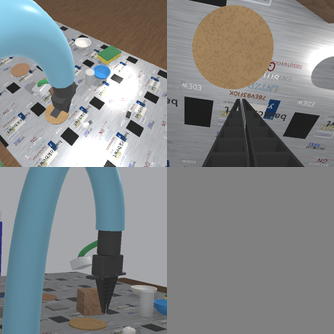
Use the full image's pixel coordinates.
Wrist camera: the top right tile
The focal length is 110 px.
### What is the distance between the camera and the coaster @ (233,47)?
I'd say 127 millimetres.

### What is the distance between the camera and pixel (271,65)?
I'd say 149 millimetres.

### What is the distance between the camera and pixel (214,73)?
I'd say 135 millimetres.

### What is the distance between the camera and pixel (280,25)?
I'd say 132 millimetres.

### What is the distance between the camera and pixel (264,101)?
I'd say 171 millimetres.

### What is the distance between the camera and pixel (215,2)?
I'd say 109 millimetres.

